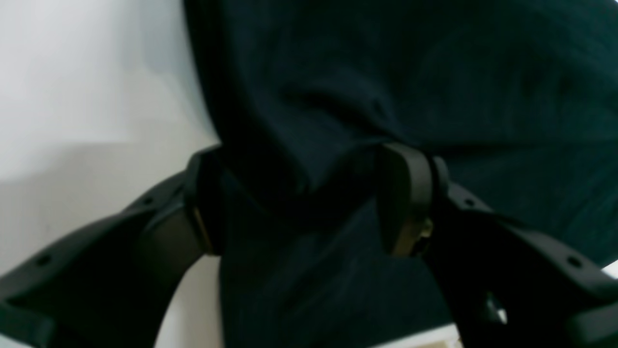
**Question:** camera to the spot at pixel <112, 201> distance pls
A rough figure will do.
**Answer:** The spot at pixel <112, 201> sits about 12 cm away.

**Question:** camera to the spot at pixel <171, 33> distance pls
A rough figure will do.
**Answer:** The spot at pixel <171, 33> sits about 11 cm away.

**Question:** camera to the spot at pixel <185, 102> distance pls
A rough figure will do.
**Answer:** The spot at pixel <185, 102> sits about 12 cm away.

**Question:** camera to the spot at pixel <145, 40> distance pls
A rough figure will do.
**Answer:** The spot at pixel <145, 40> sits about 11 cm away.

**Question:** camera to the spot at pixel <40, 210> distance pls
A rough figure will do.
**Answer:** The spot at pixel <40, 210> sits about 12 cm away.

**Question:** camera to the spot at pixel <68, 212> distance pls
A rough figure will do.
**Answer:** The spot at pixel <68, 212> sits about 12 cm away.

